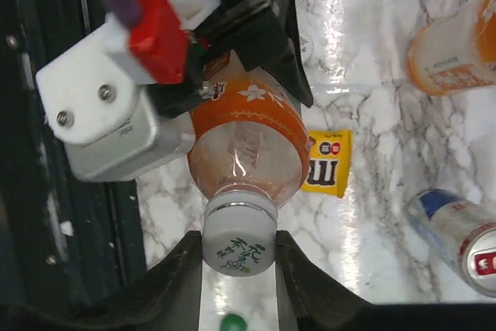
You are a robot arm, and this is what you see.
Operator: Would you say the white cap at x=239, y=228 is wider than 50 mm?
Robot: No
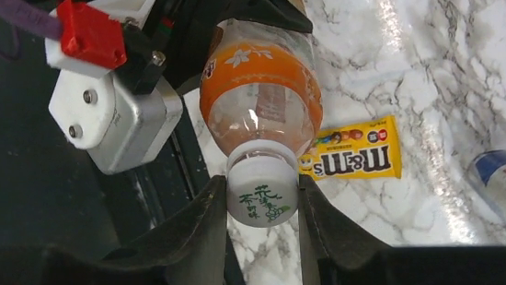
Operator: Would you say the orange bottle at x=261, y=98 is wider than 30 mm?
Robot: Yes
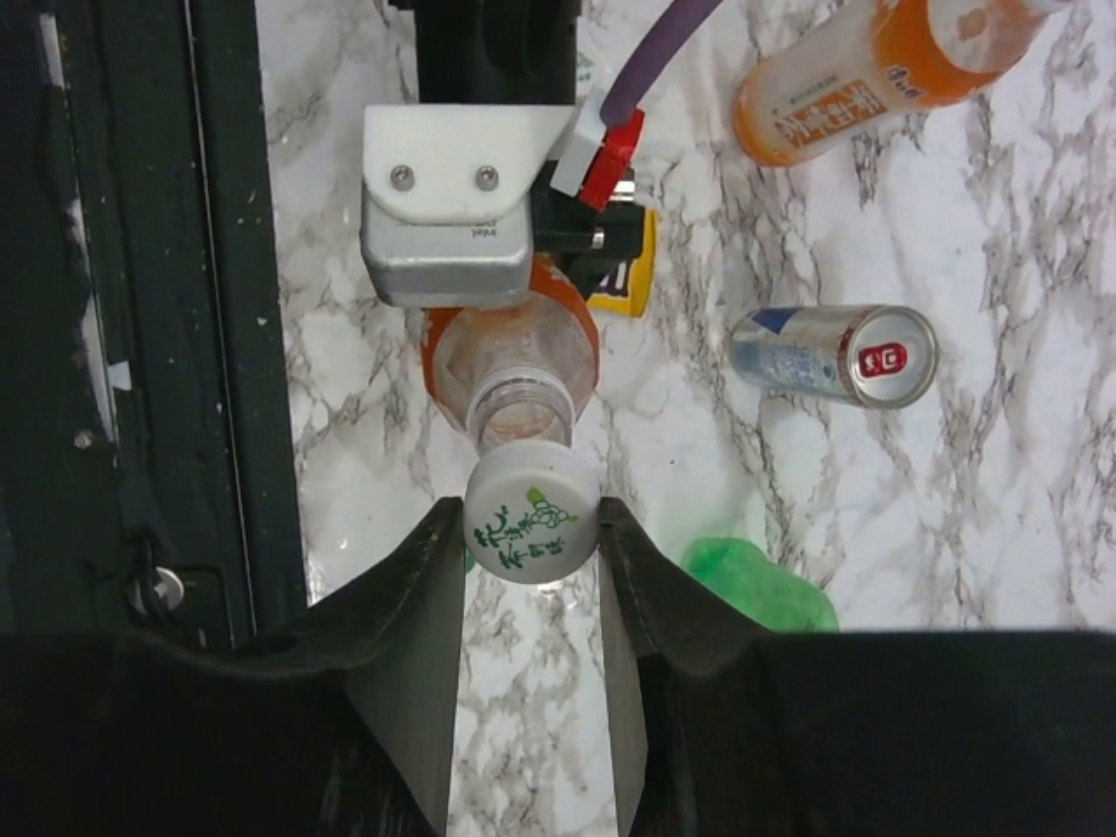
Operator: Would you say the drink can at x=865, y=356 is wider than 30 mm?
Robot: Yes
